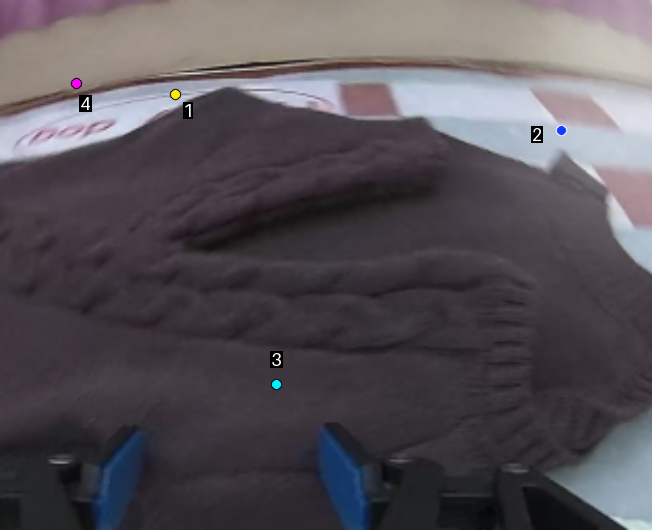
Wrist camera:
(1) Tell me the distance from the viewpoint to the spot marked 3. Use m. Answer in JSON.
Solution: {"answer_m": 0.141}
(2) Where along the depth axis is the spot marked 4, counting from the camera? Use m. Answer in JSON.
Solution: {"answer_m": 0.457}
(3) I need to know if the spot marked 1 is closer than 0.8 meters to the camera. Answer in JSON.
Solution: {"answer": true}
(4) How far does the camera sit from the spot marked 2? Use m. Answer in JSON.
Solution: {"answer_m": 0.397}
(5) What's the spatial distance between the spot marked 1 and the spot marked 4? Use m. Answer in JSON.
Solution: {"answer_m": 0.122}
